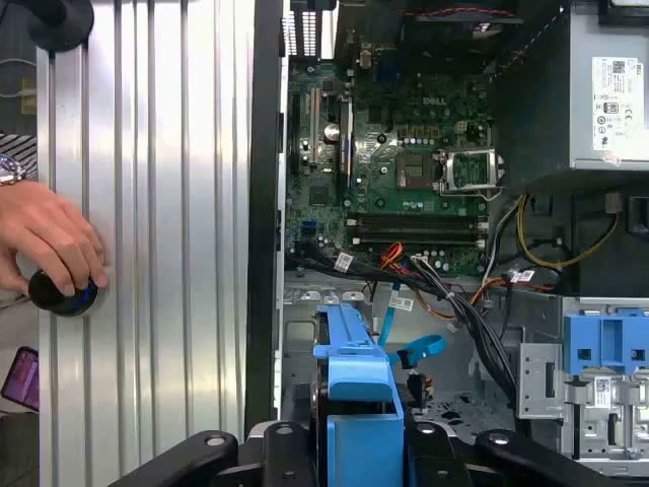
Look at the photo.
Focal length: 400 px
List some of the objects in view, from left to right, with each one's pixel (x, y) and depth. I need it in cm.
1. smartphone: [20, 386], 61.2 cm
2. green motherboard: [367, 169], 46.6 cm
3. blue cable: [389, 315], 42.5 cm
4. blue cable: [410, 356], 35.3 cm
5. gray power supply: [572, 108], 33.0 cm
6. blue drive bracket: [619, 342], 31.0 cm

